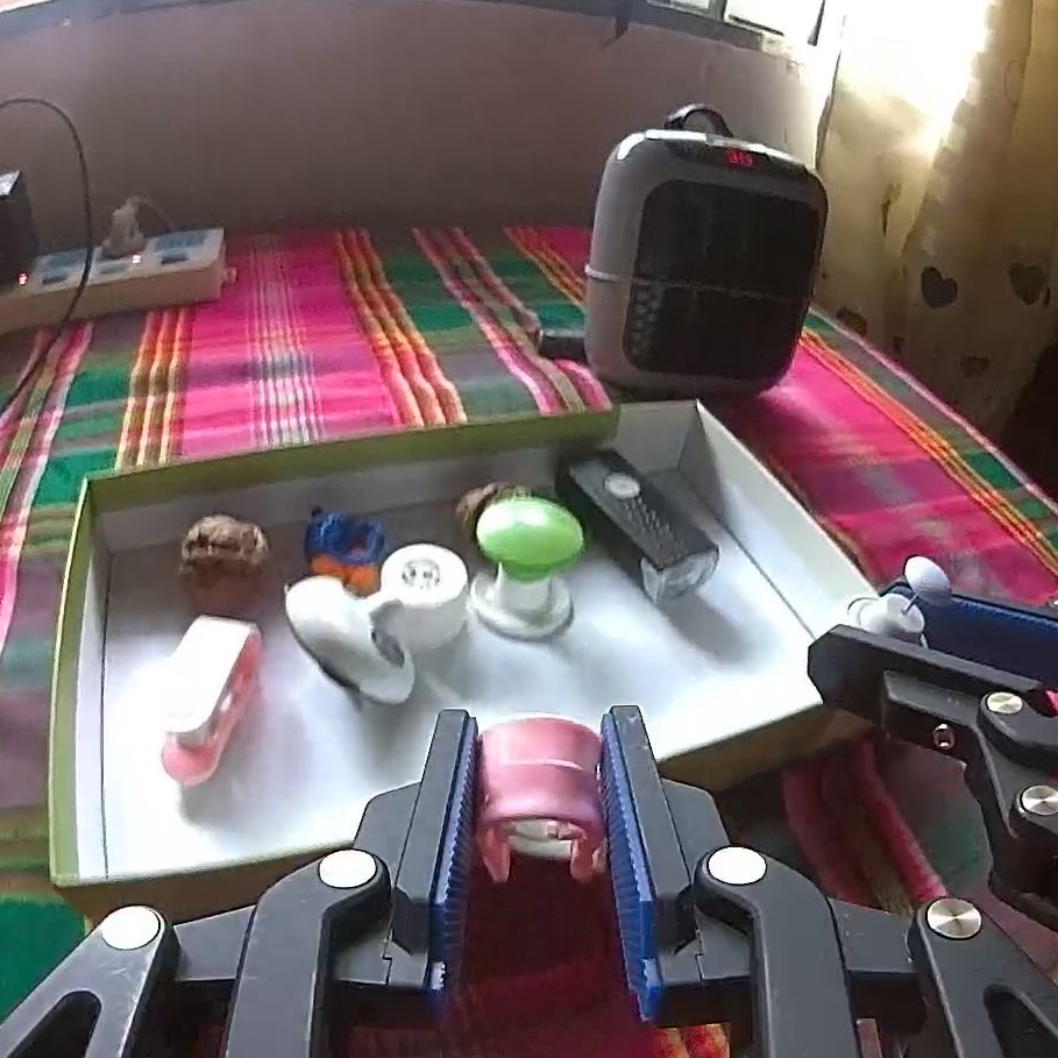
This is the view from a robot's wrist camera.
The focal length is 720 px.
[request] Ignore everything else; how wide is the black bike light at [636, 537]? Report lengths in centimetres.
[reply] I'd put it at 3.0 cm.
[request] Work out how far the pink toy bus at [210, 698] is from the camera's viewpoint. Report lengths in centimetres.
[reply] Depth: 16.6 cm.
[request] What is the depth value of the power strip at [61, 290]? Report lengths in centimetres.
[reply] About 34.9 cm from the camera.
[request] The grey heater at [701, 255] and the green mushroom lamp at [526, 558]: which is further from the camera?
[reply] The grey heater lies farther out.
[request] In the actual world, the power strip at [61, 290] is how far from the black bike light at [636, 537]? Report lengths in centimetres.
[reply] 37.6 cm
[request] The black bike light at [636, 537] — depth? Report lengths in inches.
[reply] 9.5 in, roughly.
